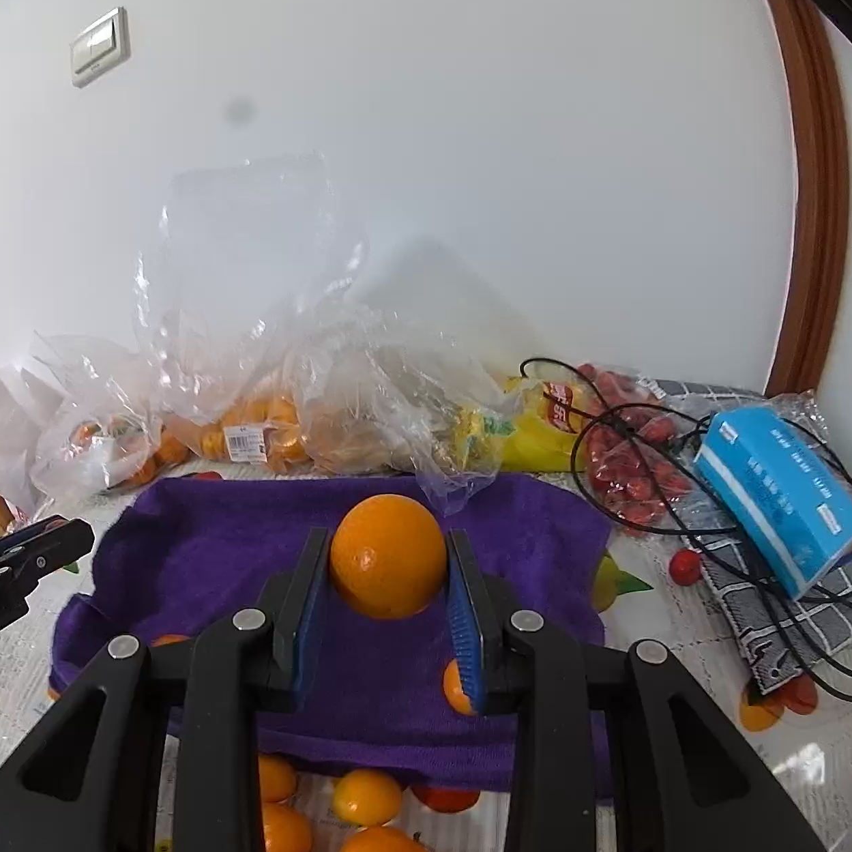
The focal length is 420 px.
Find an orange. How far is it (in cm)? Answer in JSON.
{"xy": [389, 560], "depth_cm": 9.6}
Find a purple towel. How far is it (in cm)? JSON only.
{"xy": [192, 554], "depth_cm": 32.2}
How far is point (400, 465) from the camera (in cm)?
35.8
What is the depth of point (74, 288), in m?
0.43
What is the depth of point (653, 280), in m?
0.36
